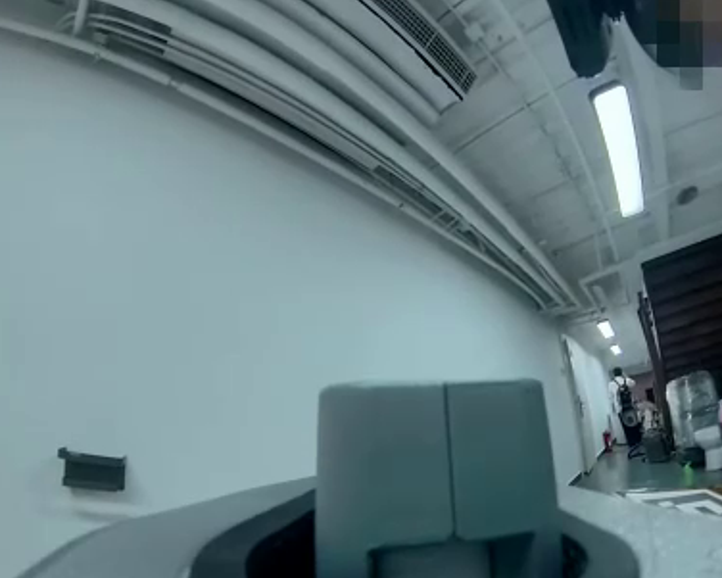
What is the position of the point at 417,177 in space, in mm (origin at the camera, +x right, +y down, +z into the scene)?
(302, -634, 1589)

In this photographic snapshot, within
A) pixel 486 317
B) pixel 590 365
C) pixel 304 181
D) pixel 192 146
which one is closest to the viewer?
pixel 192 146

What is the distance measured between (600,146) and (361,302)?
77.52 inches

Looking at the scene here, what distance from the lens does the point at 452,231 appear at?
208.1cm

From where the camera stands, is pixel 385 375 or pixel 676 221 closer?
pixel 385 375

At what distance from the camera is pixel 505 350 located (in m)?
2.229

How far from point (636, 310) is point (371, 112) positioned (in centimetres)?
447.8

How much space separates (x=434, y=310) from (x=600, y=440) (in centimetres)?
446.8

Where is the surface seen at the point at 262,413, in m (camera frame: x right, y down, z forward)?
(-0.347, 0.412, 0.928)

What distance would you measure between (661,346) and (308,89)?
15.485 feet

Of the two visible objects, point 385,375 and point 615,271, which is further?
point 615,271

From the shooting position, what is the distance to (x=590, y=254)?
8.574 feet

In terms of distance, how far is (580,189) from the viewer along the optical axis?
1.908 meters

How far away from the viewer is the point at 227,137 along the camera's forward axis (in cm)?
130.0

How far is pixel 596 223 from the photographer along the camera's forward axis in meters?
2.207

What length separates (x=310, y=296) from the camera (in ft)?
4.118

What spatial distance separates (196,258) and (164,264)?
116mm

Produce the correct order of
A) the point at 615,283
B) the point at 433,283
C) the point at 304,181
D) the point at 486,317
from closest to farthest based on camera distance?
1. the point at 304,181
2. the point at 433,283
3. the point at 486,317
4. the point at 615,283

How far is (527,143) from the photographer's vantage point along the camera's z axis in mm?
1677

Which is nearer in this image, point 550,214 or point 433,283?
point 433,283

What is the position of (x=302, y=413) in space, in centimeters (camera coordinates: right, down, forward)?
(-22.6, 45.0, 101.2)

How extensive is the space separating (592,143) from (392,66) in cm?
145.4

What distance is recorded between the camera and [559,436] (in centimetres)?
238.2
